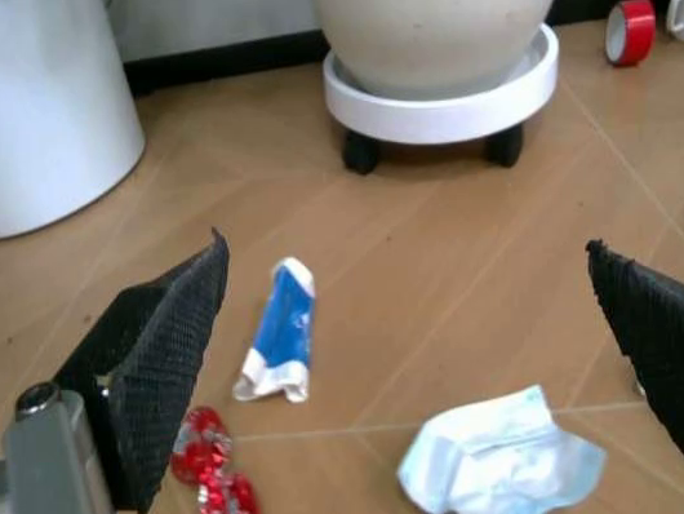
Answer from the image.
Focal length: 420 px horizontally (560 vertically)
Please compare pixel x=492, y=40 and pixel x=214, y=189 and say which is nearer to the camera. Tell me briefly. Closer: pixel x=492, y=40
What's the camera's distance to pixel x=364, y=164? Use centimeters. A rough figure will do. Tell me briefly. Roughly 68 centimeters from the viewpoint.
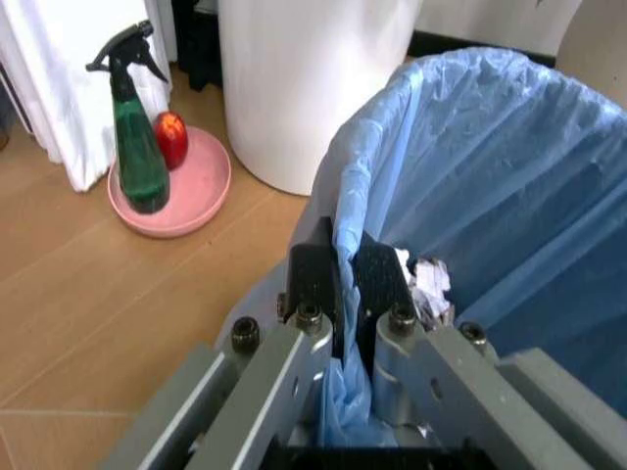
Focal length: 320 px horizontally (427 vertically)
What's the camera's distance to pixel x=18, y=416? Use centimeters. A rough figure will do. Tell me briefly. Roughly 39 centimeters from the viewpoint.
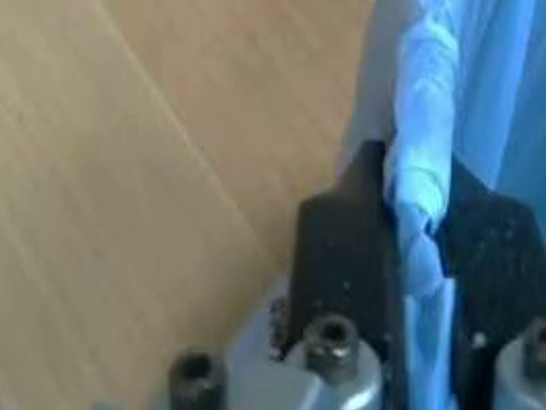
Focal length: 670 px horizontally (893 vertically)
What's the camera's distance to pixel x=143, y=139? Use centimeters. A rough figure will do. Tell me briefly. Roughly 39 centimeters from the viewpoint.
